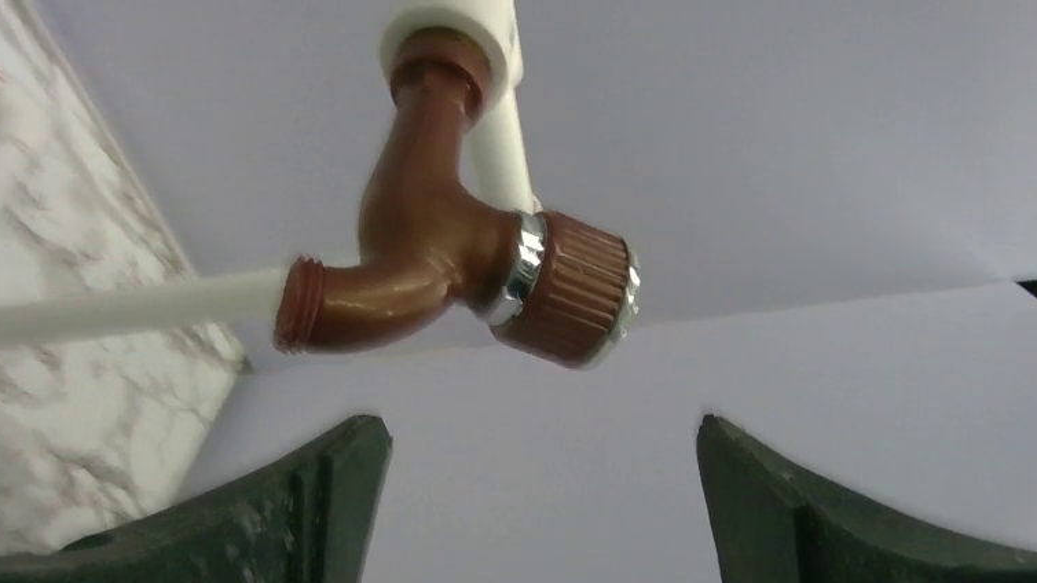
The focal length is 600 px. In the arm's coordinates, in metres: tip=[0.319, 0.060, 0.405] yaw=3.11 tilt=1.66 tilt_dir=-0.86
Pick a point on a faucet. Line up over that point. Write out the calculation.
Faucet: pixel (454, 263)
Where the gripper would land: left of the image
Gap right in the image ≈ -0.039 m, ignoring height (the point only appears right of the landing spot because of the viewpoint)
Gap up in the image ≈ -0.006 m
Image right, in the arm's axes = (cos(yaw), sin(yaw)) = (cos(3.11), sin(3.11)) = (-1.000, 0.032)
Image up, in the arm's axes = (-sin(yaw), cos(yaw)) = (-0.032, -1.000)
Move = gap right × image right + gap up × image up = -0.039 × (-1.000, 0.032) + (-0.006) × (-0.032, -1.000) = (0.039, 0.005) m
Goal = tip + move = (0.319, 0.060) + (0.039, 0.005) = (0.358, 0.065) m
Distance to move = √(0.039² + 0.005²) = 0.039 m
Already lined up (within 0.02 m)? 0.039 ≥ 0.02, so no
